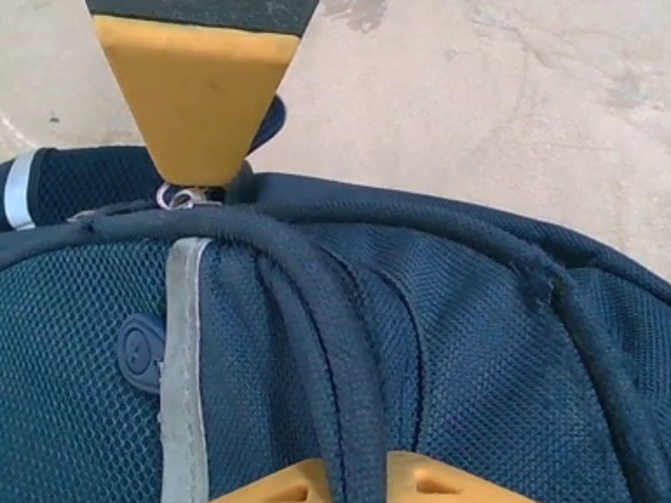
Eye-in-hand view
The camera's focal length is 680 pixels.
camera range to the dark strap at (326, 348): 88 mm
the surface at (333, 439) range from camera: 80 mm
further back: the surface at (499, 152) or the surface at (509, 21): The surface at (509, 21)
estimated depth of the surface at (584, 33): 333 mm
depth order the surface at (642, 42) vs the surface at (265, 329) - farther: The surface at (642, 42)
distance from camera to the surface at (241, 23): 116 mm
